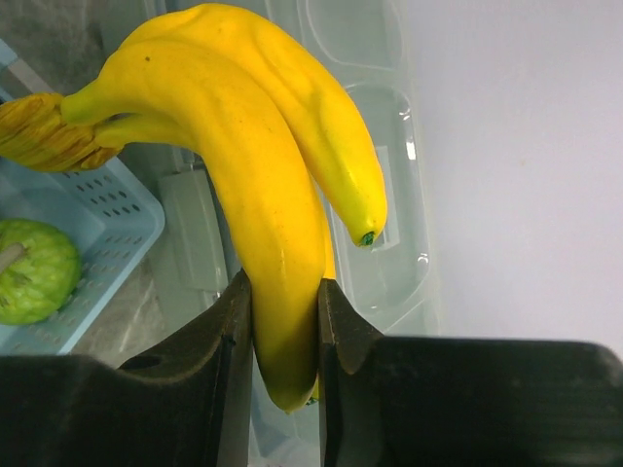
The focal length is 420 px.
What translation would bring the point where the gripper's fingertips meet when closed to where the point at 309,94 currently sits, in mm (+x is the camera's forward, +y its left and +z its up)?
(6, -6, 69)

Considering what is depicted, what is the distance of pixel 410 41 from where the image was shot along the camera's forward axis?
0.416 m

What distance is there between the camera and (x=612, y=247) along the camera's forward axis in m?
0.342

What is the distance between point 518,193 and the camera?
1.248 feet

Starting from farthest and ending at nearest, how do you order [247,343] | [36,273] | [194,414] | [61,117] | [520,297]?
[520,297]
[36,273]
[61,117]
[247,343]
[194,414]

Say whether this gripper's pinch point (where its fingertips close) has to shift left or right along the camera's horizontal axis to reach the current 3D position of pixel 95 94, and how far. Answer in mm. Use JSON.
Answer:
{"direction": "left", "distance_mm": 85}

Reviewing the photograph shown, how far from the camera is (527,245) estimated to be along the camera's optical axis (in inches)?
15.13

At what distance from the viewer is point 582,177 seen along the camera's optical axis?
0.346 metres

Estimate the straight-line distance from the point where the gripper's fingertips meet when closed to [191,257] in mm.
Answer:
186

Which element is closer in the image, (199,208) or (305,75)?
(305,75)

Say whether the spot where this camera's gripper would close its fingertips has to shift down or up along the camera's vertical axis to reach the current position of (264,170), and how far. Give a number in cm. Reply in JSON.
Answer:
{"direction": "up", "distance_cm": 3.8}

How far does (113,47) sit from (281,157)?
30.2 centimetres

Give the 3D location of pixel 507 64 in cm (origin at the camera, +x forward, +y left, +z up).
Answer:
(36.5, -17.0, 14.7)

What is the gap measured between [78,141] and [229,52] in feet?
0.302

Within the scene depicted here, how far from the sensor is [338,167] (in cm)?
14.8

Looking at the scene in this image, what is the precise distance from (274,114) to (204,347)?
0.299 ft

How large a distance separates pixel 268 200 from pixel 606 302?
347 mm

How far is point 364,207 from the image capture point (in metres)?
0.147

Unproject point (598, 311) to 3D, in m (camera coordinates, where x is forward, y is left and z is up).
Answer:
(0.358, -0.243, -0.067)

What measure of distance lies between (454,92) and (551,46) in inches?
3.36

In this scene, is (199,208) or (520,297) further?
(520,297)

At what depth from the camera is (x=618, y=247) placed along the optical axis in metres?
0.340

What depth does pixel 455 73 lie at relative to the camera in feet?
1.298

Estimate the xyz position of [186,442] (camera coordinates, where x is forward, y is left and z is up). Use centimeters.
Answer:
(5.9, 1.8, -2.9)

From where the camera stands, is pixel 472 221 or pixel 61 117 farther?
pixel 472 221

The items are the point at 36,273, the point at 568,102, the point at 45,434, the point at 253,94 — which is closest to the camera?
the point at 45,434

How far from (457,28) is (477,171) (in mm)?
132
